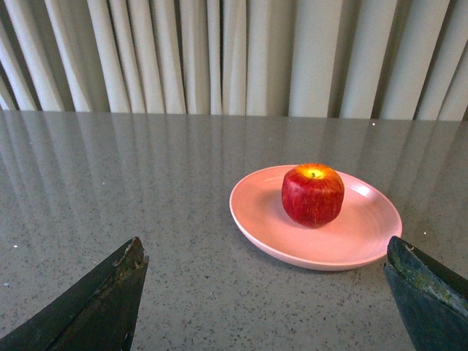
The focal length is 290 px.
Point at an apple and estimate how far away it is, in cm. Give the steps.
Location: (312, 193)
Endpoints: (312, 163), (312, 227)
Size in the image = 227 − 163 = 64 px
True size ≈ 7.4 cm
Distance = focal length × true size ÷ size in the image = 290 × 7.4 ÷ 64 = 33.5 cm
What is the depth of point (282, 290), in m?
0.270
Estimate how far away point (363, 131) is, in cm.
64.9
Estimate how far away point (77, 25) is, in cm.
64.0
